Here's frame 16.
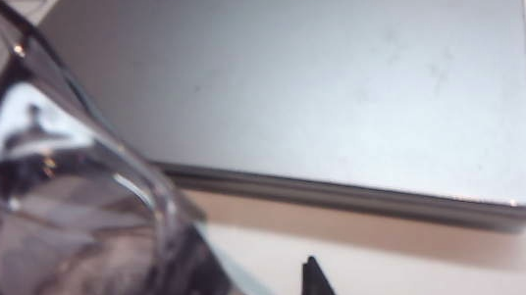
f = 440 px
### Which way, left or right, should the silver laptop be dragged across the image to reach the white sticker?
left

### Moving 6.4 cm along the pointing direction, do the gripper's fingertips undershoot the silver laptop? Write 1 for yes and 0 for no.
1

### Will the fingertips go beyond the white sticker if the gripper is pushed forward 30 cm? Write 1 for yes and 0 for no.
1

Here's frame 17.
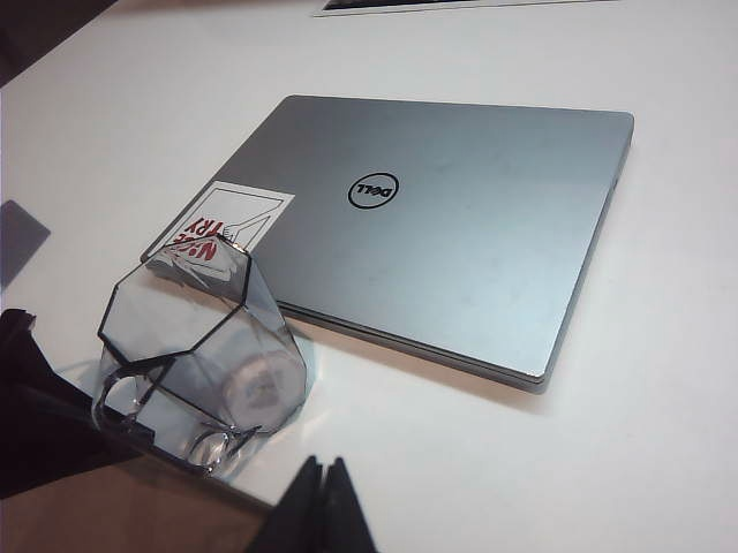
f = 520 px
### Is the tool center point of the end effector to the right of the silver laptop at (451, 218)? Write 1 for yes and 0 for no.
0

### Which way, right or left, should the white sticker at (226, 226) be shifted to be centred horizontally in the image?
right

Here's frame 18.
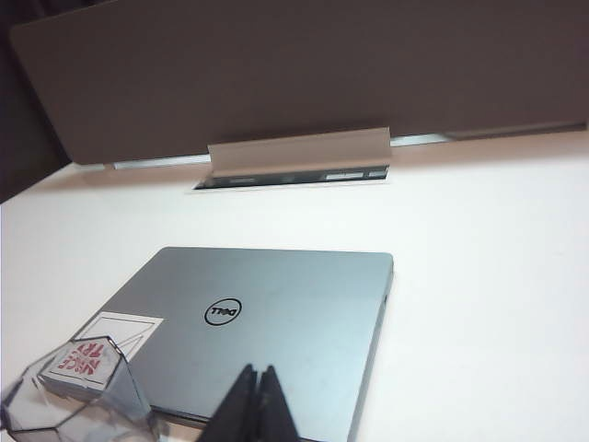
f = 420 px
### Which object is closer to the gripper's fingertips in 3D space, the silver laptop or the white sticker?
the silver laptop

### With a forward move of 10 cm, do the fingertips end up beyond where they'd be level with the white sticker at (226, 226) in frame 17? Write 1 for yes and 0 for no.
0

